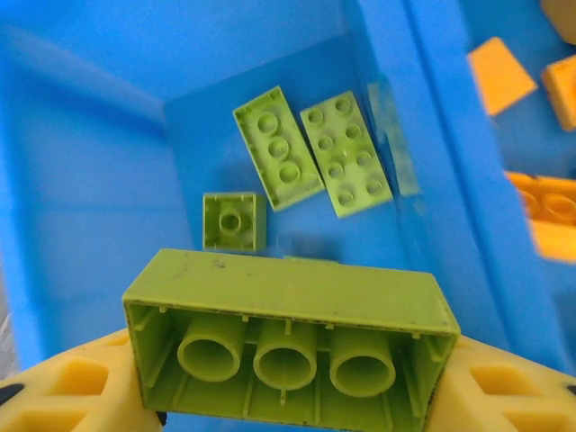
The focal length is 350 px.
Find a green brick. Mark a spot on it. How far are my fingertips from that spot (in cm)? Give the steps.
Where the fingertips would meet: at (293, 345), depth ≈ 9.3 cm
Green brick: at (310, 342), depth ≈ 7.1 cm
Ahead = object depth − fingertip depth = 7.1 − 9.3 = -2.2 cm
Right of the fingertips ≈ 0.3 cm
Down from the fingertips ≈ -0.9 cm
Straight-line distance = √(ahead² + right² + down²) = √((-2.2)² + 0.3² + (-0.9)²) = 2.4 cm
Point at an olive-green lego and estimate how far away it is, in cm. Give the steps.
Position in the image: (338, 135)
Opposite edges: (325, 101), (365, 208)
Span in pixels = √((365 − 325)² + (208 − 101)²) = 114 px
Physical span ≈ 6.3 cm
Depth = focal length × physical span ÷ span in pixels = 350 × 6.3 ÷ 114 = 19.3 cm
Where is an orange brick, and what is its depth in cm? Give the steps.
Position in the image: (502, 80)
Opposite edges: (477, 47), (514, 102)
Span in pixels = √((514 − 477)² + (102 − 47)²) = 66 px
Physical span ≈ 3.2 cm
Depth = focal length × physical span ÷ span in pixels = 350 × 3.2 ÷ 66 = 17.0 cm
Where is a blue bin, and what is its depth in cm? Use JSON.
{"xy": [122, 90], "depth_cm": 19.3}
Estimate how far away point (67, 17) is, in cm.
14.2
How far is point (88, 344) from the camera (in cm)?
7.9
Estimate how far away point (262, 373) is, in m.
0.071
